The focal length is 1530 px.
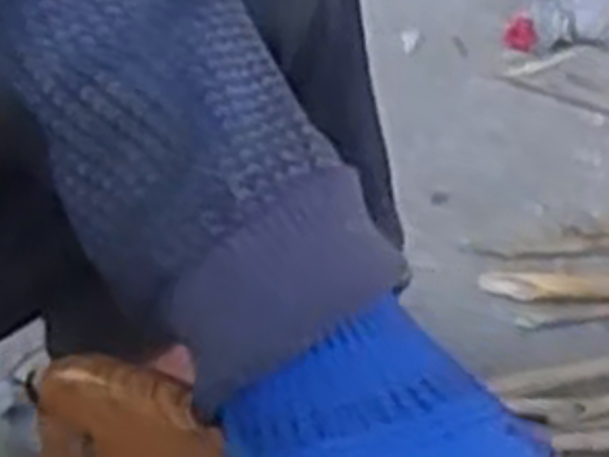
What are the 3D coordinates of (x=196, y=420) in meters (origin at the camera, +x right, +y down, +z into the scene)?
(-0.029, 0.051, 0.411)

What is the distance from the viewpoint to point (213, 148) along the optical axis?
357mm

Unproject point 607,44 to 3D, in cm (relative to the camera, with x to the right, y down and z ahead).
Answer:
(20.1, -12.2, 100.4)

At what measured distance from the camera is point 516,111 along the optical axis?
99.5cm

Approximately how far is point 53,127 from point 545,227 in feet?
2.082

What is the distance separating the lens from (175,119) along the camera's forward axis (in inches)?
14.23

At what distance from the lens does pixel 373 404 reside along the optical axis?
35.3 centimetres

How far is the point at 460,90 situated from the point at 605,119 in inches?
3.82

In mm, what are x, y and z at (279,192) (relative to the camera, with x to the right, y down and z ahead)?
(-6, -9, 360)

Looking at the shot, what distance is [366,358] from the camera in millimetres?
357

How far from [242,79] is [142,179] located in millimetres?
34

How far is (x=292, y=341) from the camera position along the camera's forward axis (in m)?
0.355

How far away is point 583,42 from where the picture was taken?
1003mm

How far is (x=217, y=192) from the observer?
1.164 feet

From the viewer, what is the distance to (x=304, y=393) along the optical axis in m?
0.353
